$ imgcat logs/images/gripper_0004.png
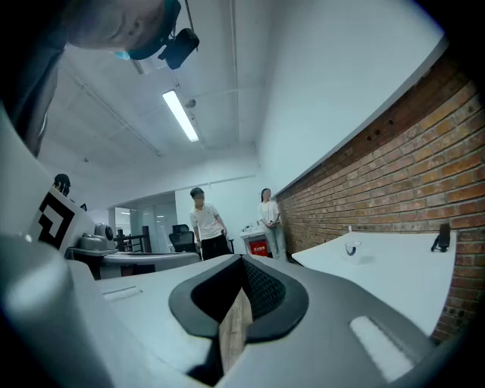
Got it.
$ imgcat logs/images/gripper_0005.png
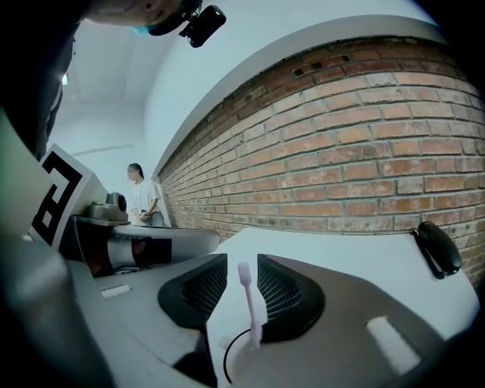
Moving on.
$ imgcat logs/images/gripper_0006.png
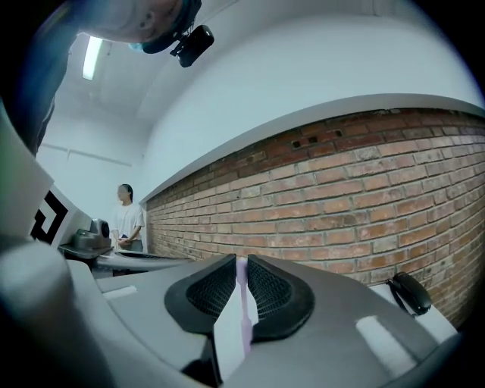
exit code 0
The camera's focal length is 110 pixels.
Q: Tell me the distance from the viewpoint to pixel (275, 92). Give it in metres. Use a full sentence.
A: Judging by eye, pixel (275, 92) is 0.38 metres from the camera.
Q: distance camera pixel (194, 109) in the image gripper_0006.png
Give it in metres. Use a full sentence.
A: Pixel (194, 109) in the image gripper_0006.png appears at a camera distance of 0.75 metres.
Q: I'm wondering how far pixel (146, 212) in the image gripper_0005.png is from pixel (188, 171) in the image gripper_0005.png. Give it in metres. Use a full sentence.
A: The actual distance between pixel (188, 171) in the image gripper_0005.png and pixel (146, 212) in the image gripper_0005.png is close to 0.80 metres.
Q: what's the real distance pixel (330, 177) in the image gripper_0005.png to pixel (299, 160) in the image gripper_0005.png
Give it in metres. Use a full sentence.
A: The straight-line distance between pixel (330, 177) in the image gripper_0005.png and pixel (299, 160) in the image gripper_0005.png is 0.12 metres.
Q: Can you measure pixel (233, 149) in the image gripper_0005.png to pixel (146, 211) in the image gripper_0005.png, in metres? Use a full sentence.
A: The distance from pixel (233, 149) in the image gripper_0005.png to pixel (146, 211) in the image gripper_0005.png is 1.30 metres.
